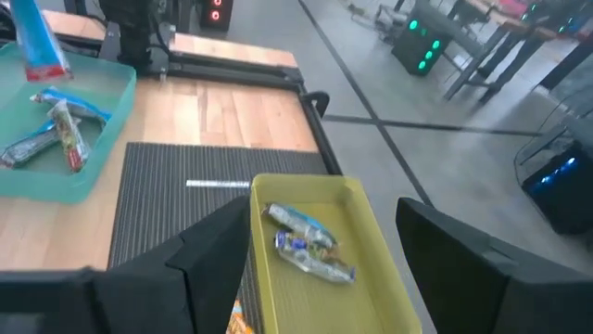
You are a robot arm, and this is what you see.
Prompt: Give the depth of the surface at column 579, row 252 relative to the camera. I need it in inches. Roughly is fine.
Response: 81

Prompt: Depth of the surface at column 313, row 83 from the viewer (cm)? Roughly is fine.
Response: 253

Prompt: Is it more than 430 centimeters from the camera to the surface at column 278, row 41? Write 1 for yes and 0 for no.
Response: 0

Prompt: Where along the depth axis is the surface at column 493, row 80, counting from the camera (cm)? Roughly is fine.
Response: 356

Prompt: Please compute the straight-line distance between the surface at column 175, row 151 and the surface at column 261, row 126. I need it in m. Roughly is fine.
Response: 0.19

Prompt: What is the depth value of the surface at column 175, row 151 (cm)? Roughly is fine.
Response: 52

